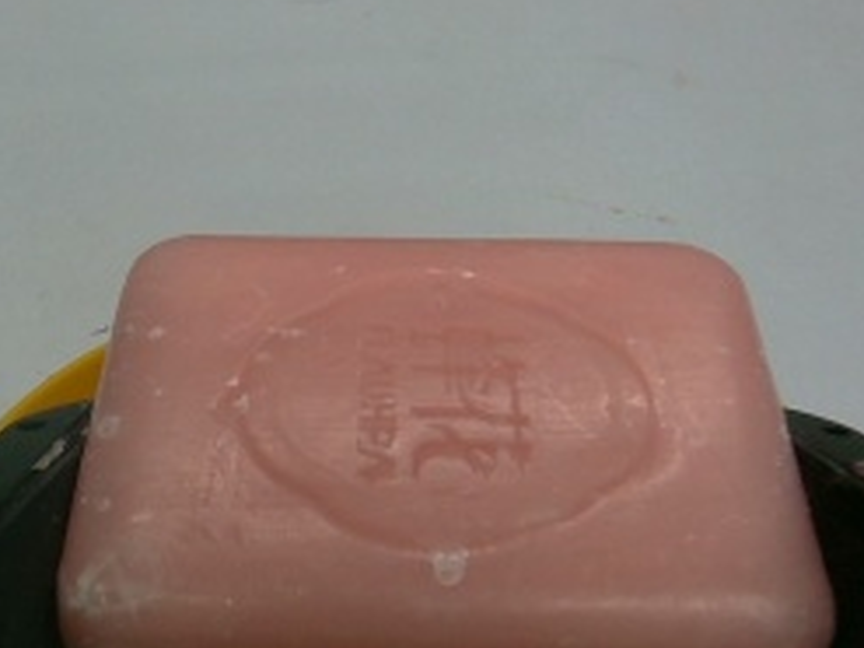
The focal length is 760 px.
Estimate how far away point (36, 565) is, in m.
0.073
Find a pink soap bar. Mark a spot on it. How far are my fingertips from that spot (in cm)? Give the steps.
Where the fingertips would meet: pixel (407, 450), depth ≈ 11.4 cm
Pink soap bar: pixel (442, 485), depth ≈ 7.4 cm
Forward = object depth - fingertip depth = 7.4 - 11.4 = -4.0 cm
Right of the fingertips ≈ 0.0 cm
Down from the fingertips ≈ 0.1 cm
Straight-line distance = sqrt(forward^2 + right^2 + down^2) = sqrt((-4.0)^2 + 0.0^2 + 0.1^2) = 4.0 cm
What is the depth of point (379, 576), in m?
0.070
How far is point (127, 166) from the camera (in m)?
0.223
